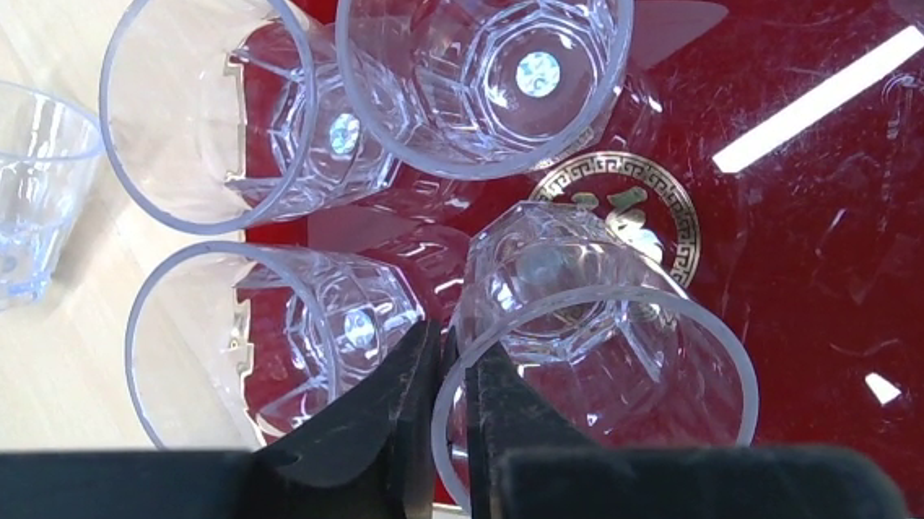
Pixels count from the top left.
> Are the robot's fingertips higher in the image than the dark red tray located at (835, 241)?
No.
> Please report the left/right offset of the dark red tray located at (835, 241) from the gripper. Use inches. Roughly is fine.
Measured sideways from the fingers, the position of the dark red tray located at (835, 241) is 4 in right.
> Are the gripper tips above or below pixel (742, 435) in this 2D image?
The gripper tips appear above pixel (742, 435) in the 2D image.
